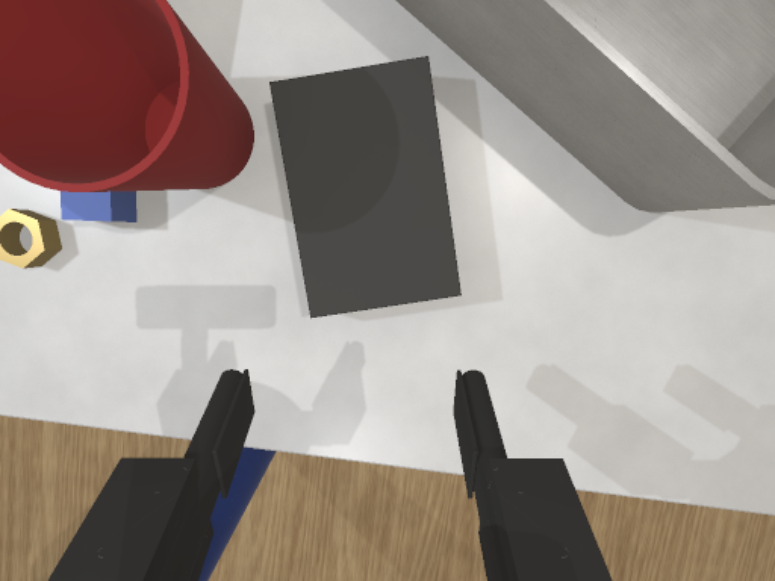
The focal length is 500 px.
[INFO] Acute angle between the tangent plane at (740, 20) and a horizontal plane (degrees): 0
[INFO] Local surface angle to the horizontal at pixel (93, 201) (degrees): 0
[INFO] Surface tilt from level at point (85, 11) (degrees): 85
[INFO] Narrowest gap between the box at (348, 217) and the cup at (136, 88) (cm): 2
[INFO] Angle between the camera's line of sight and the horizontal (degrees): 83
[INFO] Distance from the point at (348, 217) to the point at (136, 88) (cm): 14
